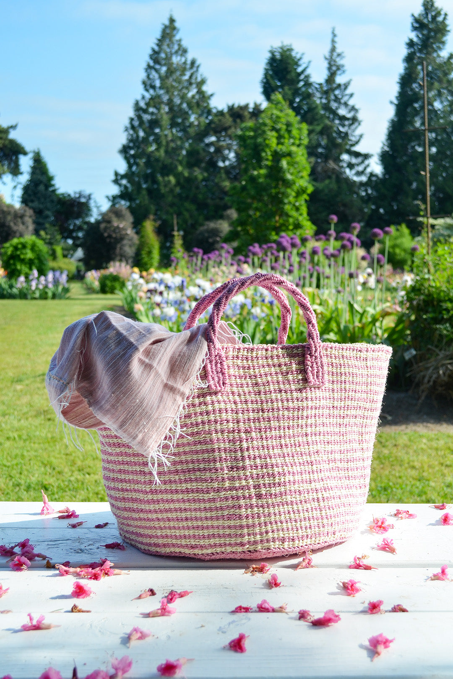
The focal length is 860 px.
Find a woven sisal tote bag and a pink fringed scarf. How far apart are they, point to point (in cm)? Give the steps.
Woven sisal tote bag: pixel (258, 444), depth ≈ 123.9 cm
Pink fringed scarf: pixel (127, 377), depth ≈ 119.2 cm
Gap in the image plane ≈ 20.9 cm
Depth gap = 123.9 − 119.2 = 4.7 cm
Distance = √(gap in the image plane² + depth gap²) = √(20.9² + 4.7²) = 21.4 cm
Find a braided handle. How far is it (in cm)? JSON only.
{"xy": [219, 308], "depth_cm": 123.5}
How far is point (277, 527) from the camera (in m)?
1.263
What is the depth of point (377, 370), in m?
1.347
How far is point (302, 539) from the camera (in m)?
1.285
